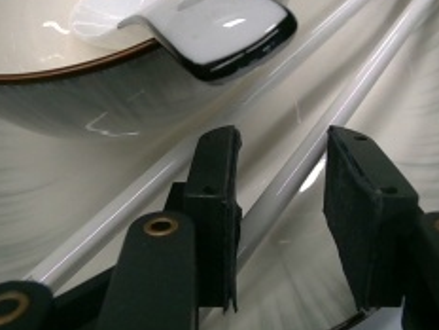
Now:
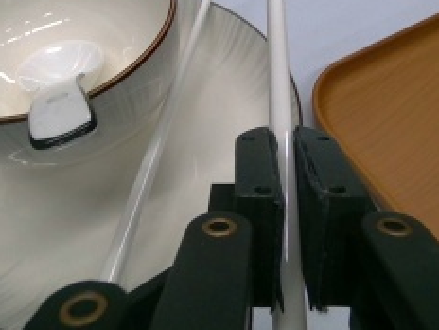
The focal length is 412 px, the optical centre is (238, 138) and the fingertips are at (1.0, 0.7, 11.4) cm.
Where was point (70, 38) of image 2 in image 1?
out of view
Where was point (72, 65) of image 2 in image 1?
[139, 1]
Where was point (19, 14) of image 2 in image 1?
out of view
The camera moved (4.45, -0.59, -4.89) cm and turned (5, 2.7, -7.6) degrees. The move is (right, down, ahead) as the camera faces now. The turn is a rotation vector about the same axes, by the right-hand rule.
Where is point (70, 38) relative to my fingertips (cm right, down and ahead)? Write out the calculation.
Match in image 1: out of view, so can't triangulate
Estimated depth ≈ 20.4 cm
Right of the camera = (x - centre x) · depth / focal length = (70 - 238) · 20.4 / 412 = -8.3 cm
Down from the camera = (y - centre y) · depth / focal length = (38 - 138) · 20.4 / 412 = -5.0 cm
From the fingertips = (right, down, depth) - fingertips = (-8.3, -5.0, 20.4) - (1.0, 0.7, 11.4) = (-9.3, -5.7, 9.0) cm
Between the fingers? no
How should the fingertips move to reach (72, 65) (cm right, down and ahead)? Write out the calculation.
Match in image 1: (139, 1)
Lens distortion: small
Corrected for the turn = (139, 1) rotated by (-5, -2.7, 7.6) degrees = (138, 26)
Disparity in x = 138 - 72 = 66 px
Pixels from centre = 138 - 238 = -100 px
Depth = (focal length · move right - pixels from centre · move ahead) / disparity = (412 · 4.45 - (-100) · (-4.89)) / 66 = (1833.4 - 489) / 66 = 1344.4 / 66 = 20.4 cm
Right of the camera = (x - centre x) · depth / focal length = (72 - 238) · 20.4 / 412 = -8.2 cm
Down from the camera = (y - centre y) · depth / focal length = (65 - 138) · 20.4 / 412 = -3.6 cm
From the fingertips = (right, down, depth) - fingertips = (-8.2, -3.6, 20.4) - (1.0, 0.7, 11.4) = (-9.2, -4.3, 9.0) cm
Between the fingers? no
